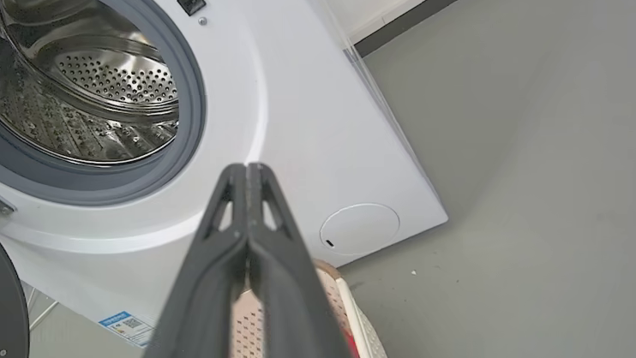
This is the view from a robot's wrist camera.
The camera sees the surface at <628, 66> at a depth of 0.704 m.
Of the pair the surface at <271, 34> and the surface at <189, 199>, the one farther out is the surface at <189, 199>.
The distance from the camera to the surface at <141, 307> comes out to 0.705 m.
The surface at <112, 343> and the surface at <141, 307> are 0.297 m apart.
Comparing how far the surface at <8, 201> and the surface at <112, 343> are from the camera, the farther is the surface at <112, 343>.
